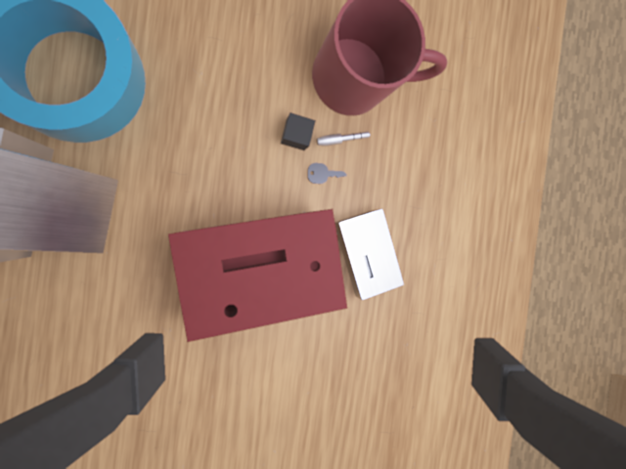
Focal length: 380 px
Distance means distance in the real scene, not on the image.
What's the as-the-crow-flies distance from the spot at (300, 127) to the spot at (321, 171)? approximately 4.8 centimeters
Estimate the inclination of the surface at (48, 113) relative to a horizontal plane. approximately 0°
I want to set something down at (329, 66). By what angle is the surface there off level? approximately 90°
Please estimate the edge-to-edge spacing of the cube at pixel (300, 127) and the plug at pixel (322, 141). approximately 0.8 centimeters
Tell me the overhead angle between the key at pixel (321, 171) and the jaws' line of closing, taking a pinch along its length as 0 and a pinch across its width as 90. approximately 1°
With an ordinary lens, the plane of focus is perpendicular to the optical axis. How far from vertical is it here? approximately 78°
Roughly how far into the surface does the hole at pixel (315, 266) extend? approximately 0.8 centimeters
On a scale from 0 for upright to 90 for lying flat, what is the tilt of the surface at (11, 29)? approximately 0°
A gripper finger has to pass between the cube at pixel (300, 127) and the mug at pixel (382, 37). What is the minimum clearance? approximately 2.7 centimeters
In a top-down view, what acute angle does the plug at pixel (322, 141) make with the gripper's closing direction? approximately 11°
